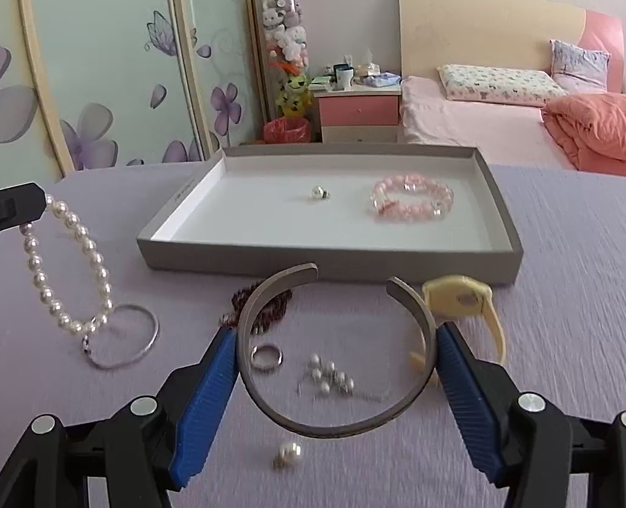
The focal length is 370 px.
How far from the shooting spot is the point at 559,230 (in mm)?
313

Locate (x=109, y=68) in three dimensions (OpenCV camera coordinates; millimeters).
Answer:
(-686, -598, 980)

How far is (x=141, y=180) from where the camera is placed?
0.508 meters

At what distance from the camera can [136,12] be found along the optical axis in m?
1.033

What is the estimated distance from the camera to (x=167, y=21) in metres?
1.220

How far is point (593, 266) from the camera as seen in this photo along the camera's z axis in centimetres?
26.6

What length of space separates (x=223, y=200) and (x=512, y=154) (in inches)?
43.48

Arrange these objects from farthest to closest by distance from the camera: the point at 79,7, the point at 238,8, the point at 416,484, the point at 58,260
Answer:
1. the point at 238,8
2. the point at 79,7
3. the point at 58,260
4. the point at 416,484

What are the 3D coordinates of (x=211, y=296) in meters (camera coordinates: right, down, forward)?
(-0.084, 0.035, 0.298)

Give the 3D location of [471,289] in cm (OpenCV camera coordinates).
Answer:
(10.0, 2.3, 22.2)

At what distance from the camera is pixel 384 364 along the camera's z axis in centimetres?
22.9

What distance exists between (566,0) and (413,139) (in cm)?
159.4

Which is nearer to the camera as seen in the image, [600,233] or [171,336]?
[171,336]

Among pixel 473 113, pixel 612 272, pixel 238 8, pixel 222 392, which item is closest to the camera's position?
pixel 222 392

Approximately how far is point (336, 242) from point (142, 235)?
18.1cm

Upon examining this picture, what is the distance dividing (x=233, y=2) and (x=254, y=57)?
42.3 cm

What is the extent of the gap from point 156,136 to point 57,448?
1447 mm

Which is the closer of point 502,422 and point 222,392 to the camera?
point 502,422

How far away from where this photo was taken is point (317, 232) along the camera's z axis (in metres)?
0.350

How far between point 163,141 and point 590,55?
92.05 inches

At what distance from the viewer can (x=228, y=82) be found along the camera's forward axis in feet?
5.852

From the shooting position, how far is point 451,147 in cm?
40.7

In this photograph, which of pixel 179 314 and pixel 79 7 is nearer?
pixel 179 314
